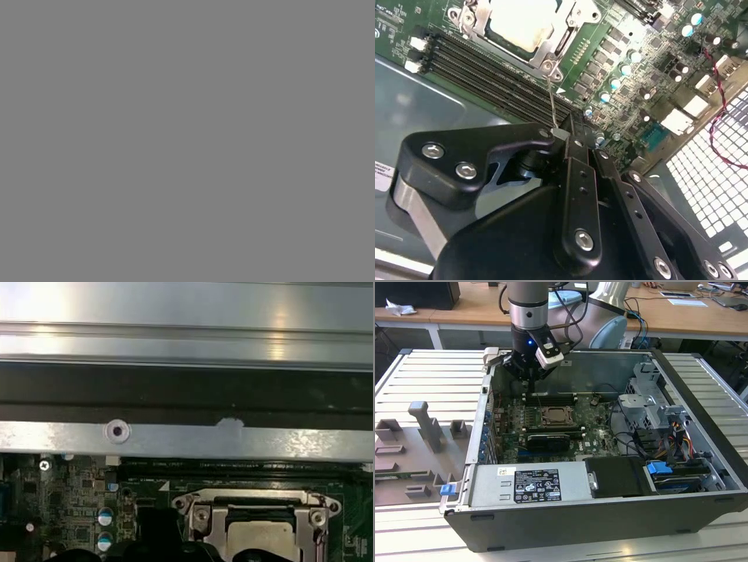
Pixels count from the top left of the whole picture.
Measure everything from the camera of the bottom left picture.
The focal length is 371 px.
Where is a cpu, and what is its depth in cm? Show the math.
Position in the image: (264, 539)
Endpoints: (226, 540), (294, 540)
Size in the image = 294 - 226 = 68 px
Actual size ~ 4.0 cm
Distance from the camera = focal length * actual size / size in the image = 371 * 4.0 / 68 = 21.8 cm
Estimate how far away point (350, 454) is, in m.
0.07
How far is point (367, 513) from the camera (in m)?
0.22
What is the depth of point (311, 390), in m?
0.07
